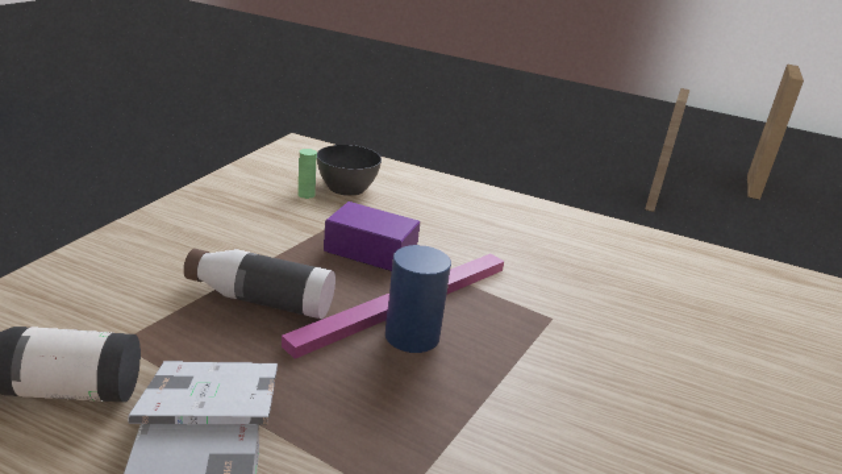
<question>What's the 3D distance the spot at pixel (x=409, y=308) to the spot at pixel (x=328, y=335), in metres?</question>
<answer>0.076</answer>
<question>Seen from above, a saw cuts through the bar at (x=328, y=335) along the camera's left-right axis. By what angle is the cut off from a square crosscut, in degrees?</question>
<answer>43</answer>
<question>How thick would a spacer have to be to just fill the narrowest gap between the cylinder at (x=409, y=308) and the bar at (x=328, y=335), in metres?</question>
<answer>0.008</answer>
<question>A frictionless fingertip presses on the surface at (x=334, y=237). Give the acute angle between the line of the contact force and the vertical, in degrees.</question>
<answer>90</answer>
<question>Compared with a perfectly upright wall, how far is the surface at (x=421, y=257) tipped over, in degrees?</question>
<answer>90</answer>
